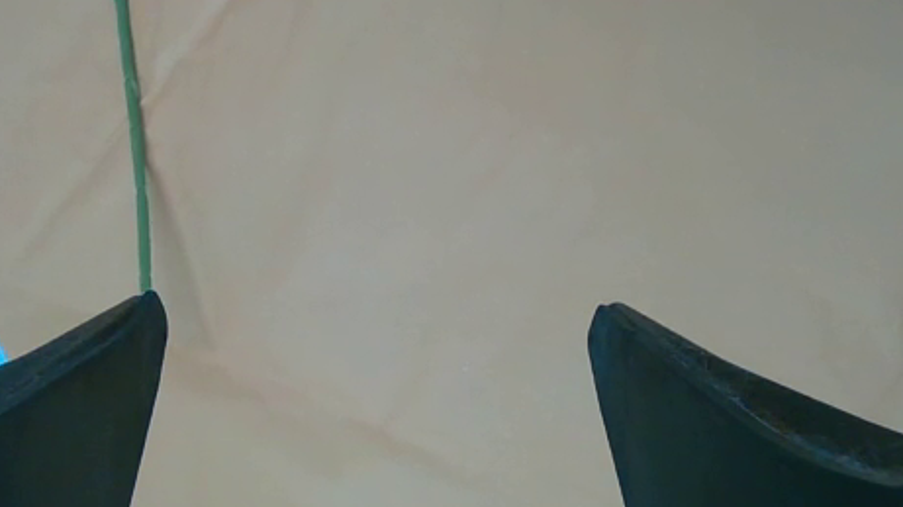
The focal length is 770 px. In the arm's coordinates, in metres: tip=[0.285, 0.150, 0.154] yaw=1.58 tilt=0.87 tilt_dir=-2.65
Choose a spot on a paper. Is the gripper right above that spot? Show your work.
Paper: at (522, 40)
Spot straight below the gripper: (575, 230)
Error right in the image ≈ -0.020 m
Error up in the image ≈ 0.067 m
Image right, in the arm's axes = (cos(yaw), sin(yaw)) = (cos(1.58), sin(1.58)) = (-0.009, 1.000)
Image up, in the arm's axes = (-sin(yaw), cos(yaw)) = (-1.000, -0.009)
Move = error right · image right + error up · image up = -0.020 · (-0.009, 1.000) + 0.067 · (-1.000, -0.009) = (-0.067, -0.021) m
New position = tip + move = (0.285, 0.150) + (-0.067, -0.021) = (0.218, 0.129) m
Distance to move = √((-0.067)² + (-0.021)²) = 0.070 m
Lined up (within 0.02 m)? 0.070 ≥ 0.02, so no
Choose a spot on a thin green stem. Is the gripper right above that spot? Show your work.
Thin green stem: at (126, 63)
Spot straight below the gripper: (575, 230)
Error right in the image ≈ -0.209 m
Error up in the image ≈ 0.066 m
Image right, in the arm's axes = (cos(yaw), sin(yaw)) = (cos(1.58), sin(1.58)) = (-0.009, 1.000)
Image up, in the arm's axes = (-sin(yaw), cos(yaw)) = (-1.000, -0.009)
Move = error right · image right + error up · image up = -0.209 · (-0.009, 1.000) + 0.066 · (-1.000, -0.009) = (-0.064, -0.210) m
New position = tip + move = (0.285, 0.150) + (-0.064, -0.210) = (0.221, -0.060) m
Distance to move = √((-0.064)² + (-0.210)²) = 0.220 m
Lined up (within 0.02 m)? 0.220 ≥ 0.02, so no
